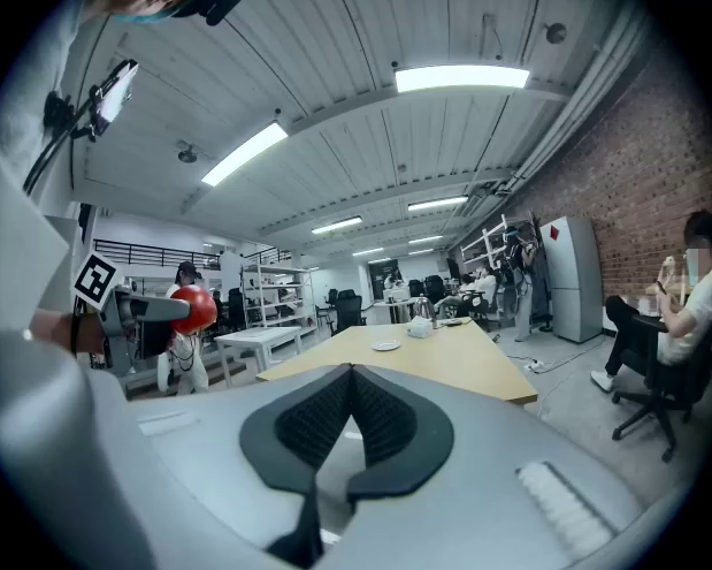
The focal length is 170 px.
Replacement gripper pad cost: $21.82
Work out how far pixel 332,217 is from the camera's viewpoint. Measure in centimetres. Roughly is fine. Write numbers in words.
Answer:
three hundred ninety-three centimetres
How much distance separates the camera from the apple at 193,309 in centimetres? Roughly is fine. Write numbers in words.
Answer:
nineteen centimetres
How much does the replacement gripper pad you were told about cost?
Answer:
The replacement gripper pad costs $21.82.
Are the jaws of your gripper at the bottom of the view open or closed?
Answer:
Closed at the tips
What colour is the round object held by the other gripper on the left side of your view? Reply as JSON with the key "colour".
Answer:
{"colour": "red"}
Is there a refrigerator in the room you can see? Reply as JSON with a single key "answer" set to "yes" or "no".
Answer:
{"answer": "yes"}
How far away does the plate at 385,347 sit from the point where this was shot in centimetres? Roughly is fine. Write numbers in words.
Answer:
eighty-seven centimetres
